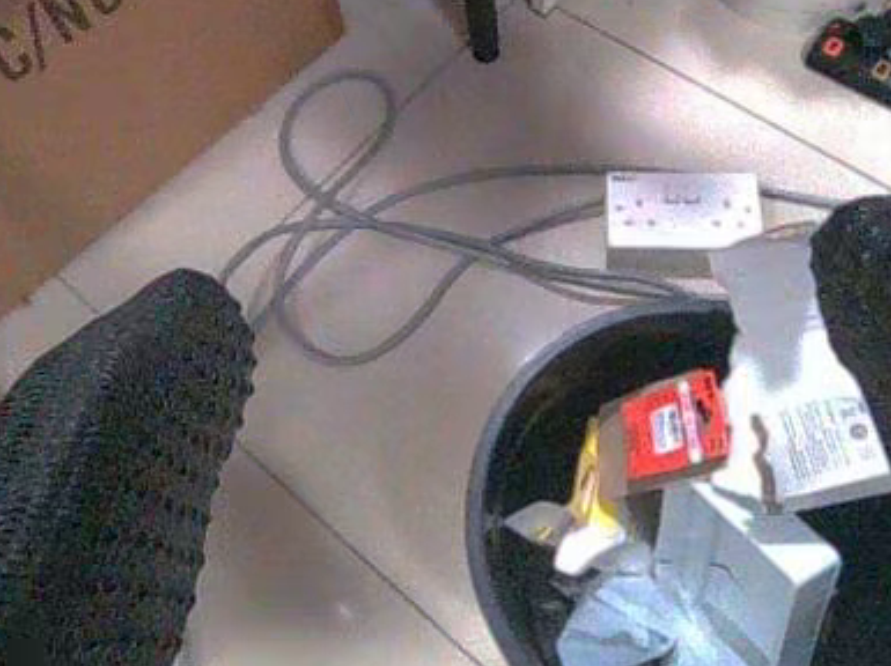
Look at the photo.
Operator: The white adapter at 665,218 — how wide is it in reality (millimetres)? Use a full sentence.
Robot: A gripper closing on the white adapter at 665,218 needs an opening of about 95 mm.
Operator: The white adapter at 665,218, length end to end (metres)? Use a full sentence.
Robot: From one end to the other, the white adapter at 665,218 is roughly 0.139 m.
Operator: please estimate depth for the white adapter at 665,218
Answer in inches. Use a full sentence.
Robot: The white adapter at 665,218 sits 34.0 in from the camera.
